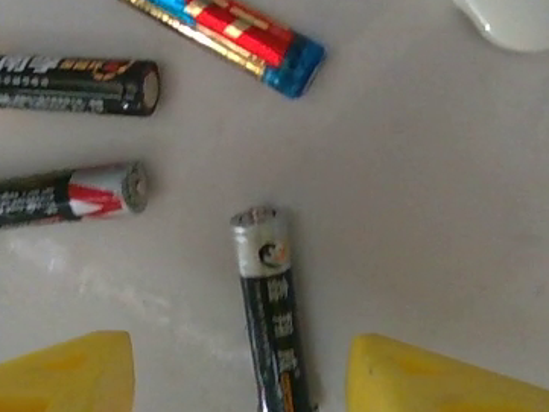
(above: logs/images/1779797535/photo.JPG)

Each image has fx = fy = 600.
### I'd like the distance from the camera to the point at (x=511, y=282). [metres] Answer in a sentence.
The camera is 0.105m from the point at (x=511, y=282).

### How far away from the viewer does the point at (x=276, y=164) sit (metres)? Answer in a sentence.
The camera is 0.106m from the point at (x=276, y=164).

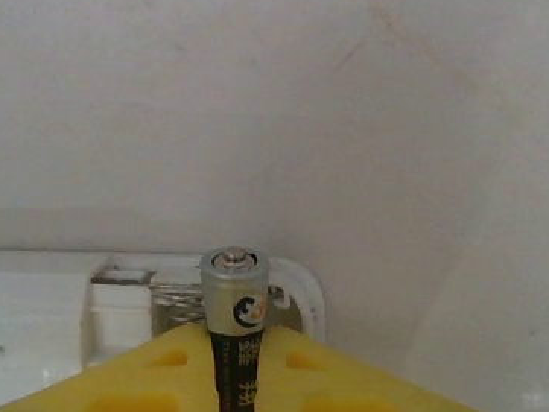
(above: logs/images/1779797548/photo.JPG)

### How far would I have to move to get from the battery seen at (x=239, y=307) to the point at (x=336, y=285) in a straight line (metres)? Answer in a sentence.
It comes to 0.022m.

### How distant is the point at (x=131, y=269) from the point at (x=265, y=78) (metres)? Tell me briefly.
Around 0.039m, point to point.

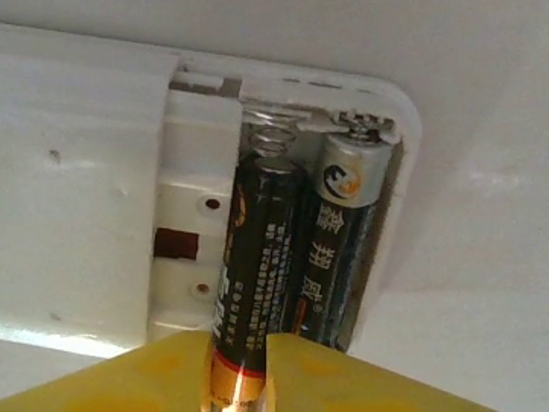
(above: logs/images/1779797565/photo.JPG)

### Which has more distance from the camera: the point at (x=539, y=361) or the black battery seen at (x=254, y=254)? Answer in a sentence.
The more distant is the point at (x=539, y=361).

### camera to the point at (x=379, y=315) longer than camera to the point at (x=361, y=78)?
Yes

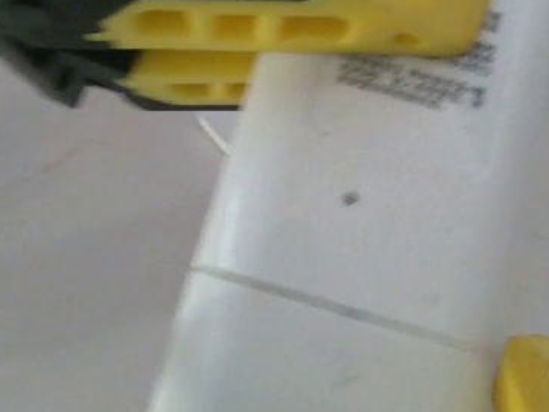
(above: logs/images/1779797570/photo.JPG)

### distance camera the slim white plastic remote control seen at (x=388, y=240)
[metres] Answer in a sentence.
It's roughly 0.095m from the lens.

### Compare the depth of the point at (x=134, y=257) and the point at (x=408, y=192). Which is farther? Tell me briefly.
The point at (x=134, y=257), I'd say.

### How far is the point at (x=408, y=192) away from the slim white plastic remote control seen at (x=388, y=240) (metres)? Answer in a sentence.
That's roughly 0.008m.

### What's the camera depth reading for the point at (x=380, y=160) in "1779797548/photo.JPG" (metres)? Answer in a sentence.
I'd say 0.093m.

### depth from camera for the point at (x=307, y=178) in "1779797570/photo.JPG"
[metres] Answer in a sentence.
The camera is 0.096m from the point at (x=307, y=178) in "1779797570/photo.JPG".

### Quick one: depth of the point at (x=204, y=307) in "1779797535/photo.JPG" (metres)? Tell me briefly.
Looks like 0.117m.

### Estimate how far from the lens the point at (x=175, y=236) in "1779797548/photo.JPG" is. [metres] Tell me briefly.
Roughly 0.101m from the viewpoint.

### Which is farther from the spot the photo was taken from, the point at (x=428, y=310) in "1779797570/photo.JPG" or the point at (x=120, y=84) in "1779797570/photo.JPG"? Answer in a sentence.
I think the point at (x=120, y=84) in "1779797570/photo.JPG".

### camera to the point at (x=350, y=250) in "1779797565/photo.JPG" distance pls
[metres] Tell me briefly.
0.087m.

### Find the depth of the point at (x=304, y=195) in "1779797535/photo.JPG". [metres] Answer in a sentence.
Its depth is about 0.107m.

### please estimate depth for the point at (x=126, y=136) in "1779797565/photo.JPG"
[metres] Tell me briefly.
0.077m.

